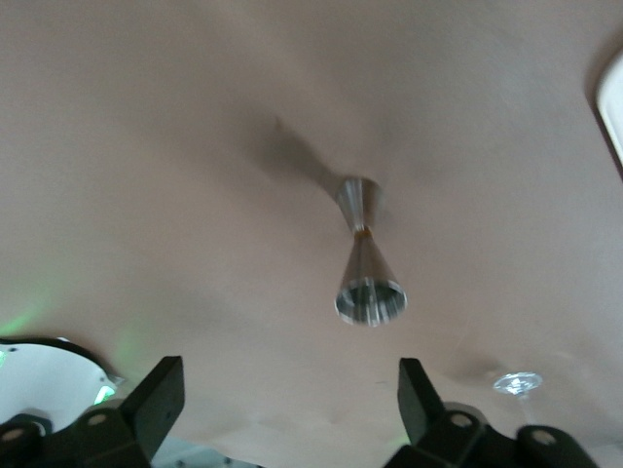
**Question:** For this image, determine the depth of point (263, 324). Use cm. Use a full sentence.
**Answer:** The distance between the lens and point (263, 324) is 47.5cm.

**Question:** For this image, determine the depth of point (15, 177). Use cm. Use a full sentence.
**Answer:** The distance between the lens and point (15, 177) is 31.6cm.

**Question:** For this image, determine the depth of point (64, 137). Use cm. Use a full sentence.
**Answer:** The distance between the lens and point (64, 137) is 28.9cm.

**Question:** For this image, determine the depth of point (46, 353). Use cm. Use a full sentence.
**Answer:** The distance between the lens and point (46, 353) is 50.8cm.

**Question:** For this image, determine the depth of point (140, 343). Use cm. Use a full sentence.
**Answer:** The distance between the lens and point (140, 343) is 51.2cm.

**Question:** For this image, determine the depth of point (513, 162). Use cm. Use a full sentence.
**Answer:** The distance between the lens and point (513, 162) is 30.2cm.

